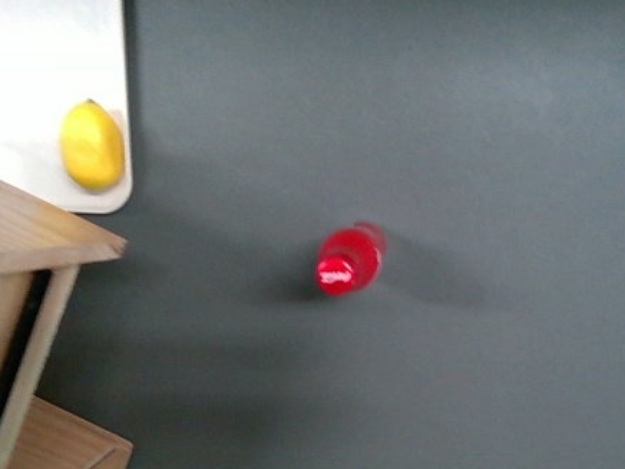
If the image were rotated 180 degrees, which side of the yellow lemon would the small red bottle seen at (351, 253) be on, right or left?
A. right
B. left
B
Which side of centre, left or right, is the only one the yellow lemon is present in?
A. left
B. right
A
